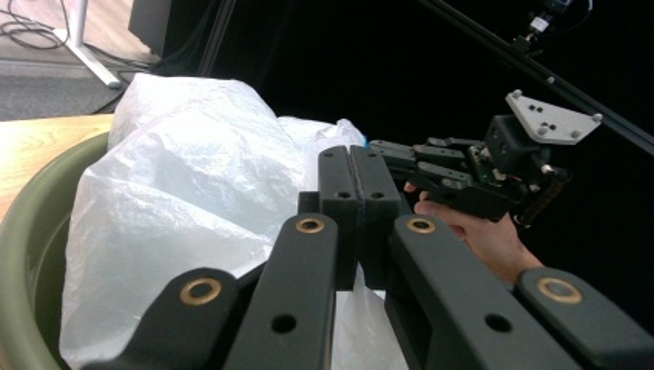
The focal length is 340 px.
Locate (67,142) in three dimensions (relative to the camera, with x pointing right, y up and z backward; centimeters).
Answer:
(-33.2, 5.4, -42.3)

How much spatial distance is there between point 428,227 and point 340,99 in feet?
4.46

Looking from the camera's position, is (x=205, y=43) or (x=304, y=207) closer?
(x=304, y=207)

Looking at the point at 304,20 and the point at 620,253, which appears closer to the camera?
the point at 620,253

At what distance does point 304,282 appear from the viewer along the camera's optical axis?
0.06 meters

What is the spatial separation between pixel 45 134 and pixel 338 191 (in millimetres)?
488

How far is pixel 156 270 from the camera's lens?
0.11 meters

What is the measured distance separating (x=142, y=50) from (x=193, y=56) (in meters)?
0.64

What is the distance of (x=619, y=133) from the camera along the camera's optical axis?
852 mm

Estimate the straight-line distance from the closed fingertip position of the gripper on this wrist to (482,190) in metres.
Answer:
0.23

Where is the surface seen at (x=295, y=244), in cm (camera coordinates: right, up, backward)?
(-0.6, -1.2, -6.9)

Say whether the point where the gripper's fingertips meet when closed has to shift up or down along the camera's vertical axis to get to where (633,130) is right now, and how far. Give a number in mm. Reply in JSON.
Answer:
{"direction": "up", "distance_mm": 132}

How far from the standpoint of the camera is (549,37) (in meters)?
0.94

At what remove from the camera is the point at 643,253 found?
2.937 ft

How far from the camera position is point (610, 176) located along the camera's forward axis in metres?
0.89

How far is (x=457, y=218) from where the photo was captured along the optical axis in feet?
1.03

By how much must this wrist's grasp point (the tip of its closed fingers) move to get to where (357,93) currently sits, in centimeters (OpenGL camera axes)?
(11.5, 35.9, -121.7)

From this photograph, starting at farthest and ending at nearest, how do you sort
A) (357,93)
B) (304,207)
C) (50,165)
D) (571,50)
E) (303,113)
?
(303,113)
(357,93)
(571,50)
(50,165)
(304,207)

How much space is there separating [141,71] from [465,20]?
5.663 ft

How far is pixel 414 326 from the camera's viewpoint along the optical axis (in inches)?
2.82

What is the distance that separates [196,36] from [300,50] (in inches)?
23.61

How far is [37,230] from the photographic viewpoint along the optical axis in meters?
0.13

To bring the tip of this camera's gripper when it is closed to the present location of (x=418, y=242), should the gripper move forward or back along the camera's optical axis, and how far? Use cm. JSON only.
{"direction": "back", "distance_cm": 3.9}

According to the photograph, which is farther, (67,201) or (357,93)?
(357,93)

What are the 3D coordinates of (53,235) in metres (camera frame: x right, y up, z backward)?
(-0.124, -0.023, -0.150)

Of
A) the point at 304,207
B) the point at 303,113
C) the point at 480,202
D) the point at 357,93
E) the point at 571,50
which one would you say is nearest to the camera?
the point at 304,207

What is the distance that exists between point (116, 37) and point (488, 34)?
2126mm
